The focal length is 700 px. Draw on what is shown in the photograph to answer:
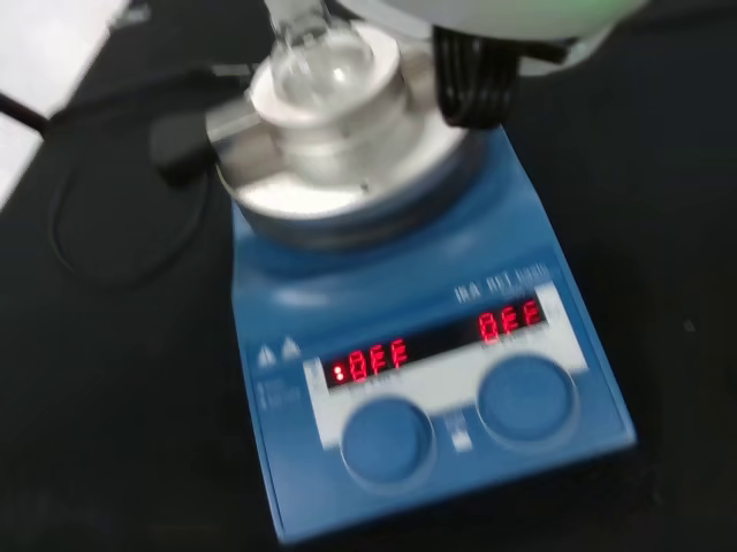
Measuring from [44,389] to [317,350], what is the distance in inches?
8.27

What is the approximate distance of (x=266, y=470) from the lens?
0.316 metres

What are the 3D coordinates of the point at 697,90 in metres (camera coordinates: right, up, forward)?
(0.196, 0.113, 0.429)

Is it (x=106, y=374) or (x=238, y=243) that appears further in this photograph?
(x=106, y=374)

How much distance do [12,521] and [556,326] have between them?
307 mm

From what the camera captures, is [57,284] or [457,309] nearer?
[457,309]

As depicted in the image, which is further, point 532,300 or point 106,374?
point 106,374

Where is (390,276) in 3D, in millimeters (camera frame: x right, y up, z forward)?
(9, 0, 336)

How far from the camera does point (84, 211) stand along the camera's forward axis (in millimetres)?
543

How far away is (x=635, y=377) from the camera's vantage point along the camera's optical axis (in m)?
0.328

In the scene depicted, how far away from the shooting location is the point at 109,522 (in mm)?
365

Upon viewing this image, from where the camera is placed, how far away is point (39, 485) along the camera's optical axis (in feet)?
1.290

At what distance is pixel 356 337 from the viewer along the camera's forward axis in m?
0.327

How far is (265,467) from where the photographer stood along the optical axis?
1.039 ft

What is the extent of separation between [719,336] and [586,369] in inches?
3.11

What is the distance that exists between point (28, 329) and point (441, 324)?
307 mm

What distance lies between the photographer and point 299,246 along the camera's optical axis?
35.4 cm

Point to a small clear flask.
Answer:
(318, 63)
